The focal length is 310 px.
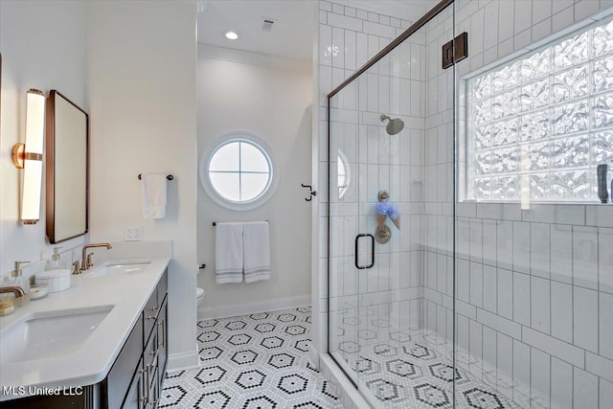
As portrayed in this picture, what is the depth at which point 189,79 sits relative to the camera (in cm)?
226

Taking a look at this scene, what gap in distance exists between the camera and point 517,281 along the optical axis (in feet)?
6.12

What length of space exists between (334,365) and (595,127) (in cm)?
202

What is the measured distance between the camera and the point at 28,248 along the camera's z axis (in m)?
1.46

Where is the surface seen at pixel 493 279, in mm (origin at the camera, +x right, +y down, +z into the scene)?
(1206, 481, 2000)

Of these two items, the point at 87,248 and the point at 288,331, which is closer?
the point at 87,248

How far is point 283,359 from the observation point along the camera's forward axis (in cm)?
239

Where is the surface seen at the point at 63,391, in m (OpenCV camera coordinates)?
(-0.59, 0.45, 0.75)

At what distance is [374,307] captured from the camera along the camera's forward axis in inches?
81.6

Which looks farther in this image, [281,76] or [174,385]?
[281,76]

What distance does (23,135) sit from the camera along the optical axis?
1.41 m

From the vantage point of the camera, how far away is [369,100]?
2.04 metres

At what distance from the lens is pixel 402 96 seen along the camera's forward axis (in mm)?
1916

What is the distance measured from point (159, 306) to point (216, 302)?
148 centimetres

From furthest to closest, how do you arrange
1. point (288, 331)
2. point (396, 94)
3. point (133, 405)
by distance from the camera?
point (288, 331), point (396, 94), point (133, 405)

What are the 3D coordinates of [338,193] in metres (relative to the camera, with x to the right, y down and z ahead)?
(0.23, -0.08, 2.23)

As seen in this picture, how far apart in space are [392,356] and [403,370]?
96mm

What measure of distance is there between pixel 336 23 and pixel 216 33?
1275mm

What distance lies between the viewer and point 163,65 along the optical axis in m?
2.21

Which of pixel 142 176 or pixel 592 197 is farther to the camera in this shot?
pixel 142 176

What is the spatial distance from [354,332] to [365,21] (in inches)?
87.3

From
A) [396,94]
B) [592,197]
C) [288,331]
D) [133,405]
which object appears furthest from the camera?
[288,331]

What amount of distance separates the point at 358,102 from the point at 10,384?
204 centimetres
